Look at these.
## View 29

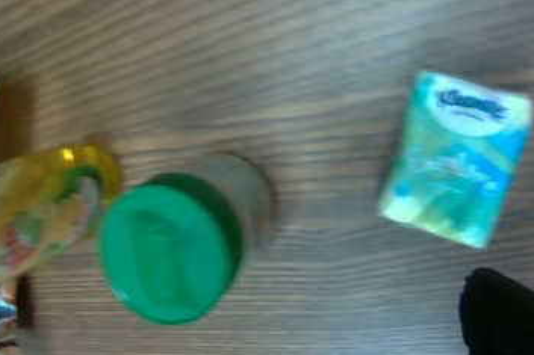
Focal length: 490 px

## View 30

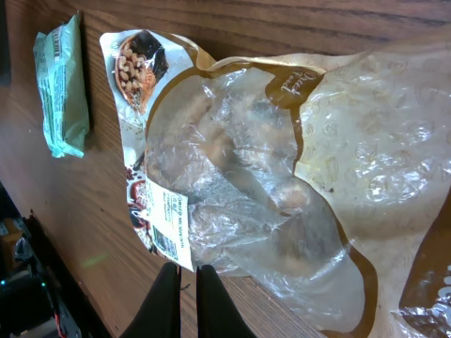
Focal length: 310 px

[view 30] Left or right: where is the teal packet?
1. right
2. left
2. left
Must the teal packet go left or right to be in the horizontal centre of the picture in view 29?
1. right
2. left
2. left
